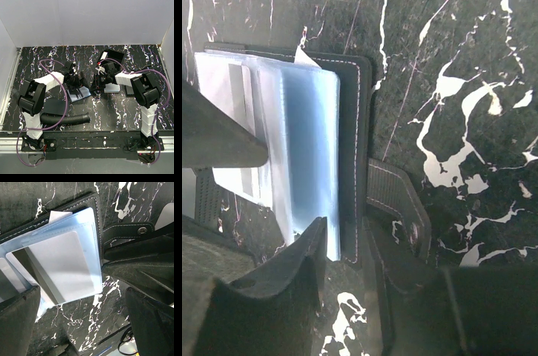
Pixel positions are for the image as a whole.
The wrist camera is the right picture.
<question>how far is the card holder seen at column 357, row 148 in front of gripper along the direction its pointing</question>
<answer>19 millimeters.</answer>
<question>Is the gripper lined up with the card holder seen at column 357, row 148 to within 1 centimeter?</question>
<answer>No.</answer>
